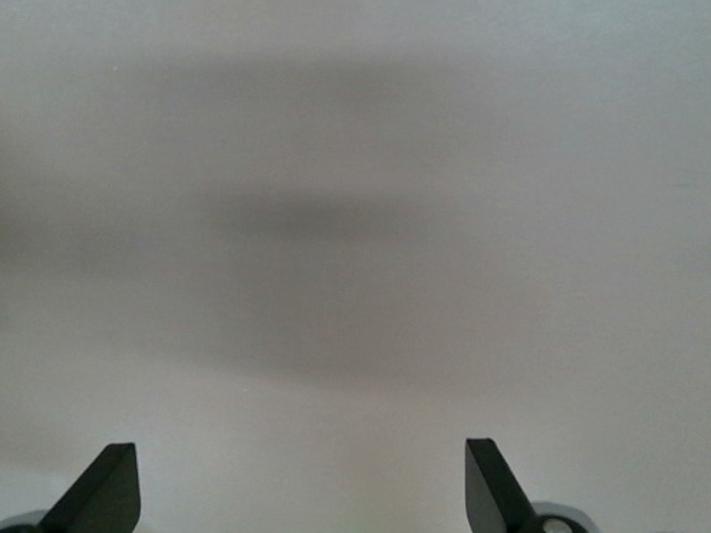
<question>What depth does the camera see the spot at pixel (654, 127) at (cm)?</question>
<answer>About 39.1 centimetres.</answer>
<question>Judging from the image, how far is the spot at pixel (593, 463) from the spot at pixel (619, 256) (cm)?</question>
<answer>About 20.5 centimetres.</answer>
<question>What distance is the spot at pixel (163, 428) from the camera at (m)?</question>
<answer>About 0.604 metres.</answer>
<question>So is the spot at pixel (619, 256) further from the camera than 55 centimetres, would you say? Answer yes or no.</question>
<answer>No.</answer>
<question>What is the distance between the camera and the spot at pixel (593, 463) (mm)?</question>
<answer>About 515 millimetres.</answer>
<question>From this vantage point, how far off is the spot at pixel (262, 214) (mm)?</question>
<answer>About 477 millimetres.</answer>
